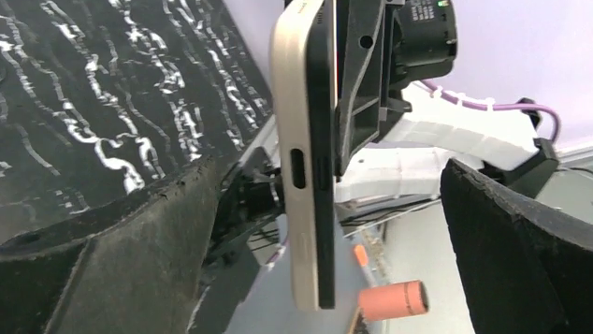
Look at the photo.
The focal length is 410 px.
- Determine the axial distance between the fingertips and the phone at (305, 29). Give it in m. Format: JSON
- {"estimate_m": 0.023}
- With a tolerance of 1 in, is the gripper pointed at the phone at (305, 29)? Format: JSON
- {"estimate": false}
